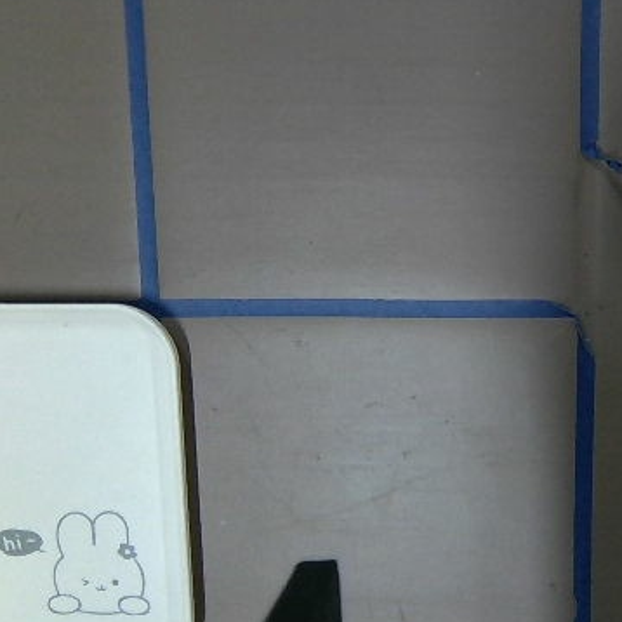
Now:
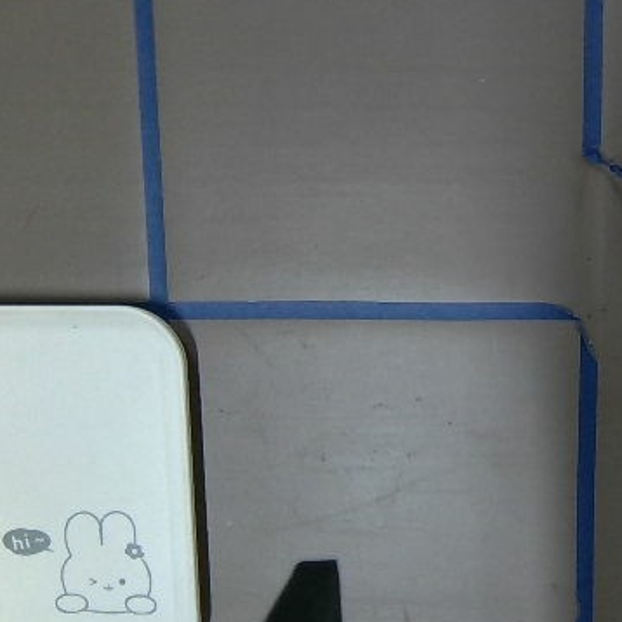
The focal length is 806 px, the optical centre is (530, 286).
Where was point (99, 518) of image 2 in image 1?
[92, 518]
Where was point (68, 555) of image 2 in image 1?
[60, 555]
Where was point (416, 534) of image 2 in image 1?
[412, 533]
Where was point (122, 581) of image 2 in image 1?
[115, 581]
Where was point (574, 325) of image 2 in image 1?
[571, 323]
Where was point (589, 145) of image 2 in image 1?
[587, 140]
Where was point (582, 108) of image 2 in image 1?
[580, 103]
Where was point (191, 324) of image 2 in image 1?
[184, 322]
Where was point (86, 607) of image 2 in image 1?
[78, 608]
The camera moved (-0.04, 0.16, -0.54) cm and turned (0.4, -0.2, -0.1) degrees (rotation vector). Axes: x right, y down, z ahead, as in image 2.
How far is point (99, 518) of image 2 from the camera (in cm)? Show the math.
Same point in image 1: (92, 518)
Lens distortion: small
Without the rotation = (92, 518) rotated by (-0.4, 0.2, 0.1) degrees = (94, 523)
Parallax in x = 94 − 99 = -5 px, too small to triangulate
Depth by eye ≈ 46.6 cm
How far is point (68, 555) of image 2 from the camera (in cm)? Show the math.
Same point in image 1: (60, 555)
Lens distortion: small
Without the rotation = (60, 555) rotated by (-0.4, 0.2, 0.1) degrees = (62, 560)
Parallax in x = 62 − 68 = -6 px, too small to triangulate
Depth by eye ≈ 47.0 cm
